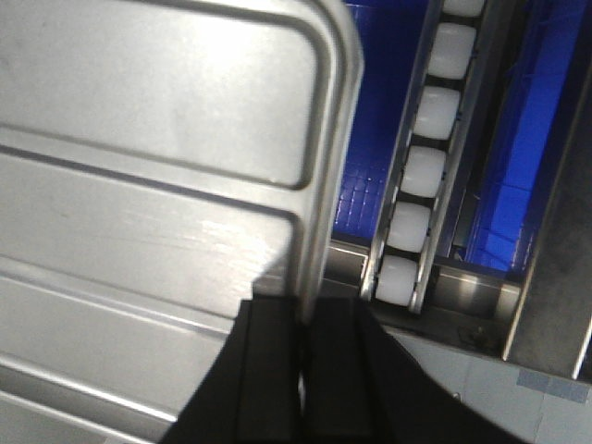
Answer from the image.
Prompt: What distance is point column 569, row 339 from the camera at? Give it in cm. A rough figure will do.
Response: 24 cm

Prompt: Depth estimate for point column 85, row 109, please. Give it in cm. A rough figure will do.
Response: 13 cm

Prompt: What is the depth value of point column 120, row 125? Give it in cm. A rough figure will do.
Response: 13 cm

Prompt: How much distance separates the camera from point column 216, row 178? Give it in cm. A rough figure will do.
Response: 12 cm

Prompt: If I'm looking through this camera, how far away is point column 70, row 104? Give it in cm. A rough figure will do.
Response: 13 cm

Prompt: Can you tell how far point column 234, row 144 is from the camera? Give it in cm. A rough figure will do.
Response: 12 cm

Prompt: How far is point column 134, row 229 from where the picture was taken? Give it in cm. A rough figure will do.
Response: 13 cm

